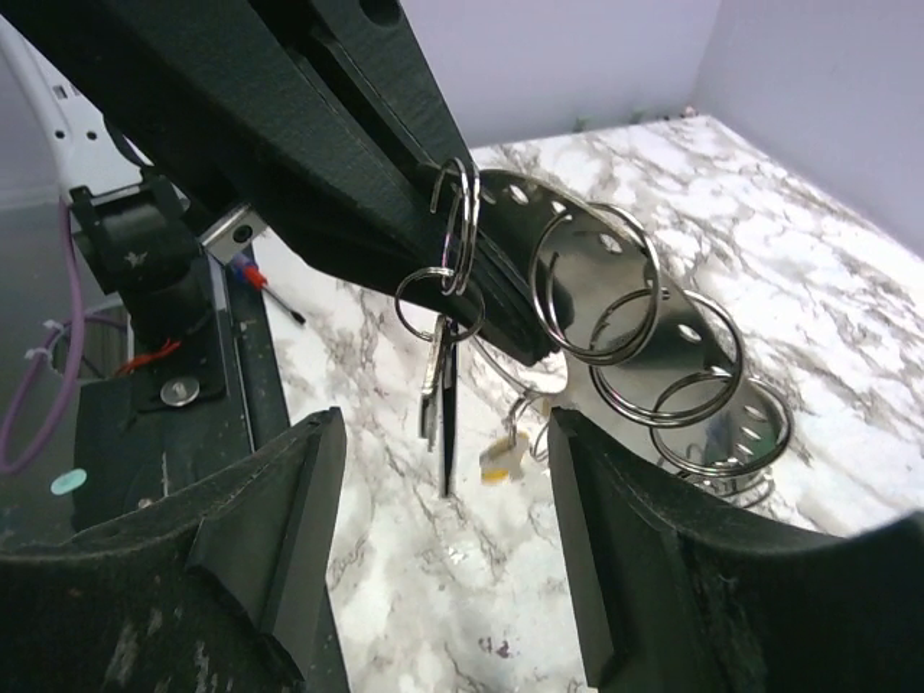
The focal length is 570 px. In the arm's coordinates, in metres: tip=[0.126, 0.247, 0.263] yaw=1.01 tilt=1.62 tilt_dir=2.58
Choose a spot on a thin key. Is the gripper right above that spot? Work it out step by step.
Thin key: pixel (441, 342)
Where the gripper would land: (436, 675)
Offset right in the image ~ -0.001 m
Offset up in the image ~ 0.008 m
Image right, in the arm's axes = (cos(yaw), sin(yaw)) = (cos(1.01), sin(1.01)) = (0.532, 0.847)
Image up, in the arm's axes = (-sin(yaw), cos(yaw)) = (-0.847, 0.532)
Move = offset right * image right + offset up * image up = -0.001 * (0.532, 0.847) + 0.008 * (-0.847, 0.532) = (-0.007, 0.003) m
New position = tip + move = (0.126, 0.247) + (-0.007, 0.003) = (0.119, 0.250) m
Distance to move = sqrt((-0.007)**2 + 0.003**2) = 0.008 m
Lined up (within 0.02 m)? 0.008 < 0.02, so yes
